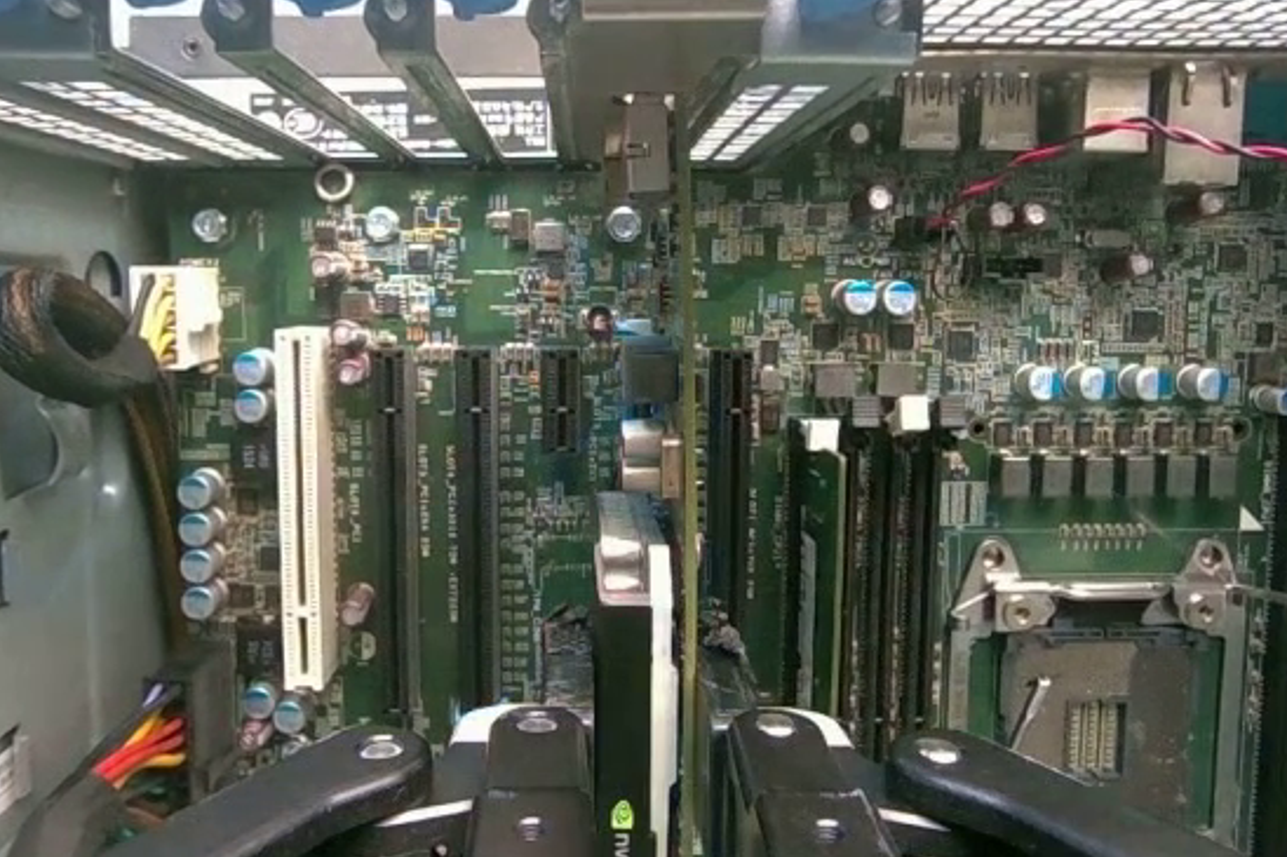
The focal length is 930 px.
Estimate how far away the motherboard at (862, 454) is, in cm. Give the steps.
Real size ≈ 27.5 cm
Endpoints: (179, 397), (1274, 489)
Size in the image = √((1274 - 179)² + (489 - 397)²) = 1099 px
Distance from the camera = focal length × real size / size in the image = 930 × 27.5 / 1099 = 23.3 cm
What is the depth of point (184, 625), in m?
0.227
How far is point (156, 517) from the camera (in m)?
0.225
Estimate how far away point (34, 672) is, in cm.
18.2
